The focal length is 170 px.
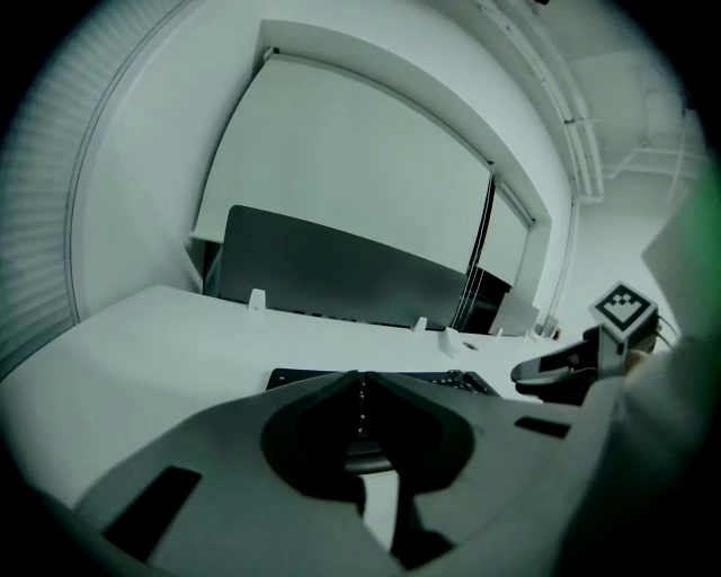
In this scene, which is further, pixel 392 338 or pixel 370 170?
pixel 370 170

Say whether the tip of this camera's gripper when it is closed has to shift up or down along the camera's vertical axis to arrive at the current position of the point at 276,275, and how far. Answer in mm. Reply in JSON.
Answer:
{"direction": "up", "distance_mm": 86}

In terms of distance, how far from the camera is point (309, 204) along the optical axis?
54.0 cm

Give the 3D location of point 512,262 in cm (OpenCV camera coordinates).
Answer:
(126.1, -21.8, 112.8)

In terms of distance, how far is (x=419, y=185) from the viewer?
64.5 cm

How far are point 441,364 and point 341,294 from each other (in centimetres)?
33.2

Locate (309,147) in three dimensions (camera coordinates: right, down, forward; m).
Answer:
(-0.176, -0.491, 0.478)

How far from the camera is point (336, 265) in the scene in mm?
444

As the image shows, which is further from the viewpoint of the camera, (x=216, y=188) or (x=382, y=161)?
(x=382, y=161)

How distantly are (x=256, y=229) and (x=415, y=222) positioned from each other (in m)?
0.603

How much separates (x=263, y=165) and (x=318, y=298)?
1.600 ft

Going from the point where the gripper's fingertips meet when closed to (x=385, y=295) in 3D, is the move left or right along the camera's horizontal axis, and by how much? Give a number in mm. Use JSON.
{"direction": "right", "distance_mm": 71}

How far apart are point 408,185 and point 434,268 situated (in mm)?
376

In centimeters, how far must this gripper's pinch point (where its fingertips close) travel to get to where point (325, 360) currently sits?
23.8

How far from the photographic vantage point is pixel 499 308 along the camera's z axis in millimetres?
749

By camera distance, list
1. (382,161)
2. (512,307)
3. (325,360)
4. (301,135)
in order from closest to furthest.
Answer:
1. (325,360)
2. (301,135)
3. (382,161)
4. (512,307)

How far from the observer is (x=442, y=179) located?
0.671 meters

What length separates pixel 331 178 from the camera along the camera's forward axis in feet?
1.759

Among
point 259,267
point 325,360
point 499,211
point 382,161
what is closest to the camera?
point 325,360

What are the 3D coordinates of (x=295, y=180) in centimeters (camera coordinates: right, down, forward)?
(-21.8, -36.5, 50.2)

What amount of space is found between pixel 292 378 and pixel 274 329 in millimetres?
180

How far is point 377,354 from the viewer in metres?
0.390

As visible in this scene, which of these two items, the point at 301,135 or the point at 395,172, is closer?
the point at 301,135

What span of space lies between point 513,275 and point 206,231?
2007mm

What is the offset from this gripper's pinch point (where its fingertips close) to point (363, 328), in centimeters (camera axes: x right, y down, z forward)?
(0.2, 7.0, 39.8)

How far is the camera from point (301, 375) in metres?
0.223

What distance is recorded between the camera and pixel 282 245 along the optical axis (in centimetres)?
38.9
